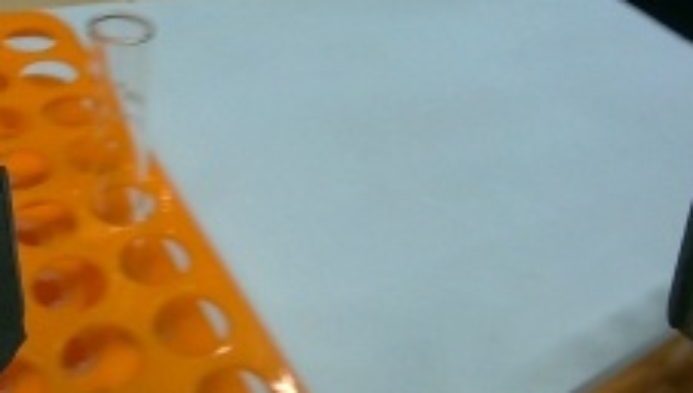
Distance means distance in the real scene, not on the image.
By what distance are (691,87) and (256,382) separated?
42.6cm

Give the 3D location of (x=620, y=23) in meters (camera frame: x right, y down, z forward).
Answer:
(0.213, -0.136, 0.536)

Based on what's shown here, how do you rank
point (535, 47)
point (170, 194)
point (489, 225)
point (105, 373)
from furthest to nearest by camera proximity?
1. point (535, 47)
2. point (489, 225)
3. point (170, 194)
4. point (105, 373)

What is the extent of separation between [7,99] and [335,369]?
138 mm

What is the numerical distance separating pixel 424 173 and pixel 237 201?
0.315 ft

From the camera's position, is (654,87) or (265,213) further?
(654,87)

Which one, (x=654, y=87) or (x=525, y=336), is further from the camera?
(x=654, y=87)

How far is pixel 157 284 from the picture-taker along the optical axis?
0.558 feet

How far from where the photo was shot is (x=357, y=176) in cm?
30.2

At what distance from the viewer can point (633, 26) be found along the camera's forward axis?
0.539m

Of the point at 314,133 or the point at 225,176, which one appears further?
the point at 314,133

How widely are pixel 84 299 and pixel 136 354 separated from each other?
0.021 m

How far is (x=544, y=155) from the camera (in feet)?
1.178

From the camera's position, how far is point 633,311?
288 millimetres

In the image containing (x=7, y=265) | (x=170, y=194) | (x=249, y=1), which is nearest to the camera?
(x=7, y=265)

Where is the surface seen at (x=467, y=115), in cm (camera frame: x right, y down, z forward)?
(6.5, -4.4, 36.8)

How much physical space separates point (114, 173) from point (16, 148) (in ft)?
0.097

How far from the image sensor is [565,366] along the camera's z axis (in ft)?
0.836

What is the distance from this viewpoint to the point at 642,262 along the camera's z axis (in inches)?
12.38

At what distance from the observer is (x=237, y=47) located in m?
0.354

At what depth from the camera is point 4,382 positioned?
14.0 cm

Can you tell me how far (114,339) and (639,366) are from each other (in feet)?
0.594

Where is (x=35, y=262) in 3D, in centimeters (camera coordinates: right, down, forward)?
(-7.9, 1.7, 16.1)
